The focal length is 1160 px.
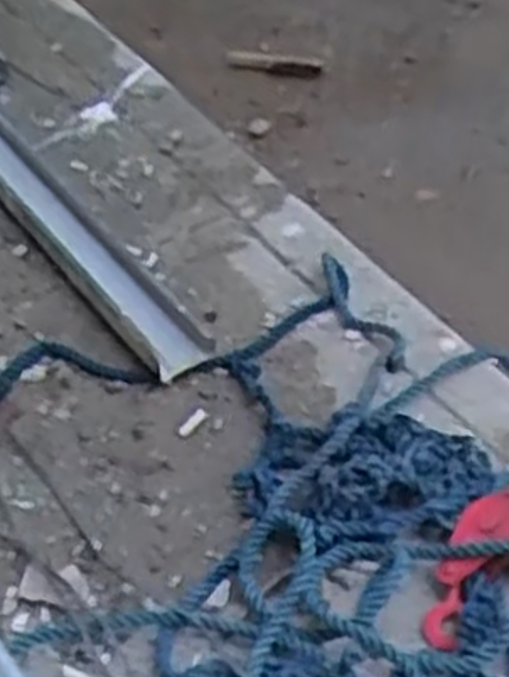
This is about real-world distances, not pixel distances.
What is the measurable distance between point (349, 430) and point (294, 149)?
42.85 inches

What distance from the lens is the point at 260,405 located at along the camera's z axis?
1739 millimetres

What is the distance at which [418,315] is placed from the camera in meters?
1.868

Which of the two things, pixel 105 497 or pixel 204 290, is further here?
pixel 204 290

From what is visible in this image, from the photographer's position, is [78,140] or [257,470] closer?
[257,470]

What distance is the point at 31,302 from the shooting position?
1982 mm

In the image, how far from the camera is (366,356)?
179.8 centimetres

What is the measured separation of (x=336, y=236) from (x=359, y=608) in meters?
0.761

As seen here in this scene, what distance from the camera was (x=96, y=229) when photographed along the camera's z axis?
6.965 feet

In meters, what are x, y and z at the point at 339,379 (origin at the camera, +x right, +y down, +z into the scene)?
(0.130, 0.063, 1.767)

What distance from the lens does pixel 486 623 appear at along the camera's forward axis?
1.391 metres

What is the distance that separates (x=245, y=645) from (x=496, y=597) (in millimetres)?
319

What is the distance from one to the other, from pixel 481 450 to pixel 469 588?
0.803 feet

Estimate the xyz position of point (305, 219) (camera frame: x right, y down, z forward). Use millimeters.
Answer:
(92, -208, 2065)

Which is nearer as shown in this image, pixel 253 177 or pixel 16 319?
pixel 16 319

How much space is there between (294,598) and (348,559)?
0.088 meters

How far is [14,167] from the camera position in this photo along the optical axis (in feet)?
7.395

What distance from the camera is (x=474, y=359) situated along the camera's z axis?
5.734 ft

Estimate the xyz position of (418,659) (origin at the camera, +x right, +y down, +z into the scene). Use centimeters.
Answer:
(19.6, 38.4, 135.8)

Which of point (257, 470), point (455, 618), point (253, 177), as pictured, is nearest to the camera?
point (455, 618)

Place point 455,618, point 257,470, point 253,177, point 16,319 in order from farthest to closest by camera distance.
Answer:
point 253,177 → point 16,319 → point 257,470 → point 455,618

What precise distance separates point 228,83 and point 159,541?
4.777 feet

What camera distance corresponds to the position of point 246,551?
152.6 centimetres
